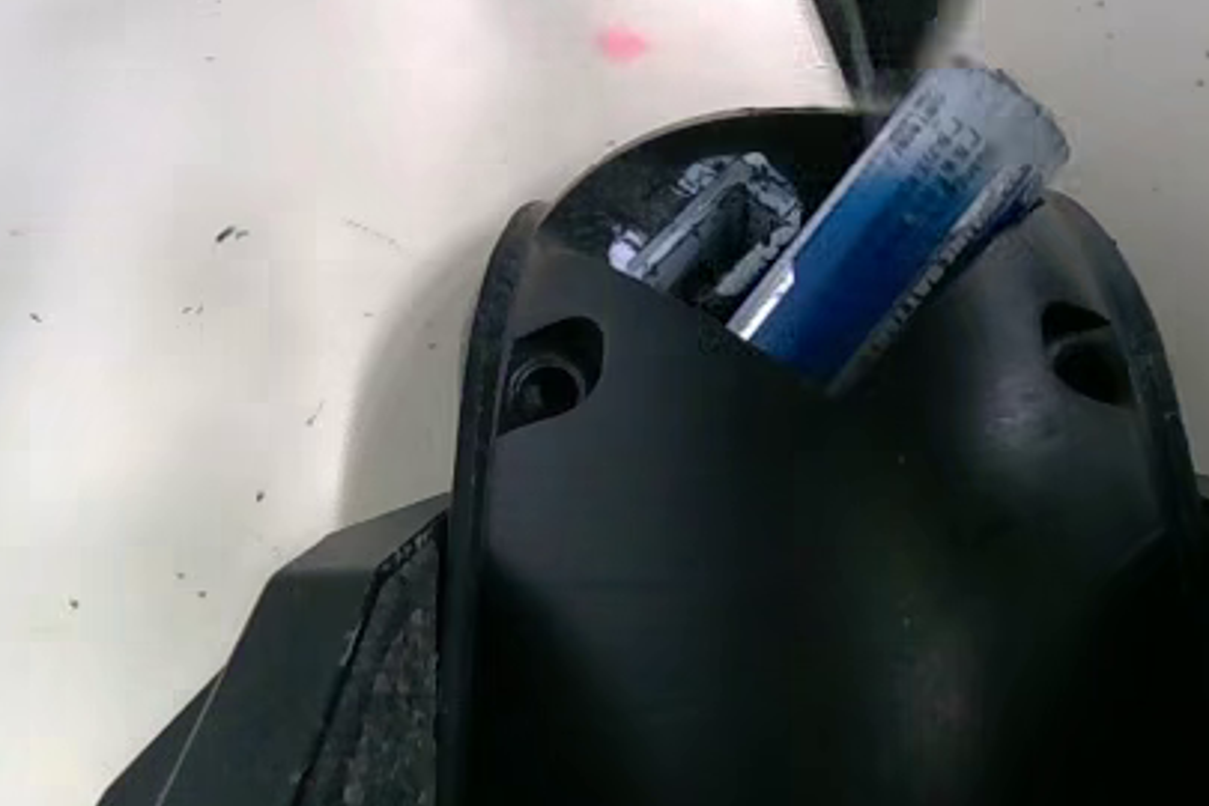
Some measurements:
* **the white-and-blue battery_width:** 1.1 centimeters.
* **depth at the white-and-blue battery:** 9.2 centimeters.
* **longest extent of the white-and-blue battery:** 2.8 centimeters.
